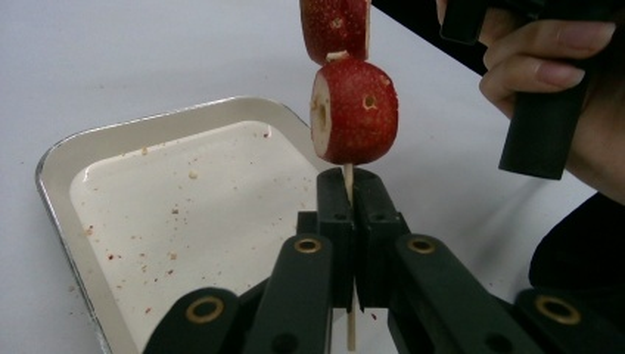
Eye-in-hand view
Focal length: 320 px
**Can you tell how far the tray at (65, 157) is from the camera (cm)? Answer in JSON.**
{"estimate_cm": 16.5}

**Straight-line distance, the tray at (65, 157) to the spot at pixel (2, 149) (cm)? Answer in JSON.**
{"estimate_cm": 4.3}

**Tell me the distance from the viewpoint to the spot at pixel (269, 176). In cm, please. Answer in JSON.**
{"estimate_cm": 20.6}

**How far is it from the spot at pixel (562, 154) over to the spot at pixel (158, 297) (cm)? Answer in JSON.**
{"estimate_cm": 18.3}

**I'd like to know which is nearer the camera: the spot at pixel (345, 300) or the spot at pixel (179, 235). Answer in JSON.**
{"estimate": "spot at pixel (345, 300)"}

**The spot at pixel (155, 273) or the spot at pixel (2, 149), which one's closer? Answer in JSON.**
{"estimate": "spot at pixel (155, 273)"}

